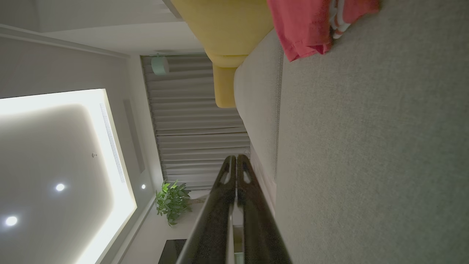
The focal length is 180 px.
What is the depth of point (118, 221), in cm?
313.8
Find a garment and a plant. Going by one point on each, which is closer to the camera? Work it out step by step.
Garment: at (316, 19), depth ≈ 14.1 cm
Plant: at (171, 199), depth ≈ 336.0 cm
Comparison: 14.1 < 336.0
Answer: garment
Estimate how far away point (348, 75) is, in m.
0.16
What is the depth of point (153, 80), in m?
3.53
